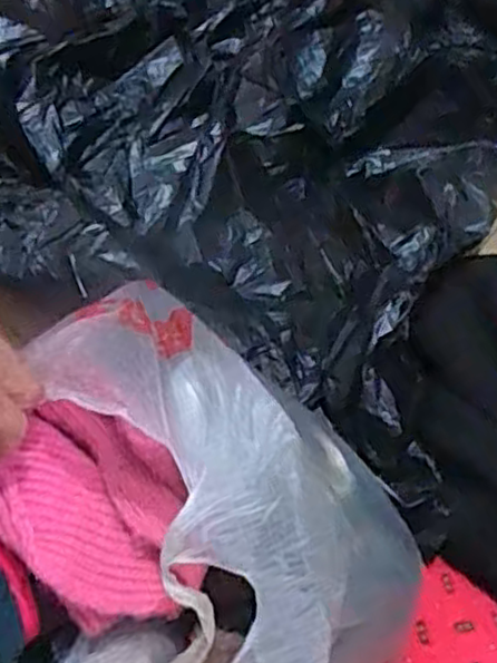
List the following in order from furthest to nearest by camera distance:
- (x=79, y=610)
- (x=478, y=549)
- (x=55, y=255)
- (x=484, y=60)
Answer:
(x=484, y=60), (x=55, y=255), (x=478, y=549), (x=79, y=610)

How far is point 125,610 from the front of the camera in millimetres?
380

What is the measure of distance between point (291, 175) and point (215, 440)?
0.381 m

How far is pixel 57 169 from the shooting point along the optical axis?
26.26 inches

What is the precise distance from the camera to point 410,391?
547 mm

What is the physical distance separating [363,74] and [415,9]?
0.299ft

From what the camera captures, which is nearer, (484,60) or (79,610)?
(79,610)

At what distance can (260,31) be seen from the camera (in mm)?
765

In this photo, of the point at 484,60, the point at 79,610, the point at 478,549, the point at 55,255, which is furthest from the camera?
the point at 484,60

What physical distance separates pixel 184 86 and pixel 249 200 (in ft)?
0.499

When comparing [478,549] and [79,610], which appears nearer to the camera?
[79,610]

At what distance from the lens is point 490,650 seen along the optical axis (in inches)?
19.97

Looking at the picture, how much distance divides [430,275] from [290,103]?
21.5cm

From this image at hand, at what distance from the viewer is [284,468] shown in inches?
13.34

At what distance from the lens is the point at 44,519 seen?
38.8cm

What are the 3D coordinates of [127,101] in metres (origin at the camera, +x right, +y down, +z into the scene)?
(-0.121, -0.229, 0.725)

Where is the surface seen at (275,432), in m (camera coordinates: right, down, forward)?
(0.013, 0.045, 0.357)

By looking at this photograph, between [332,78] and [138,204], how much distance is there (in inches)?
9.10

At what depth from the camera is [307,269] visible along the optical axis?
67.8 cm

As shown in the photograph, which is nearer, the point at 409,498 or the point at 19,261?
the point at 409,498

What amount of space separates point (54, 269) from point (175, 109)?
0.227 m

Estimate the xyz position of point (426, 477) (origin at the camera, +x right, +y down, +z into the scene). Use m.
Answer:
(0.124, 0.099, 0.541)

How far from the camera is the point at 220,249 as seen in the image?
0.689 m
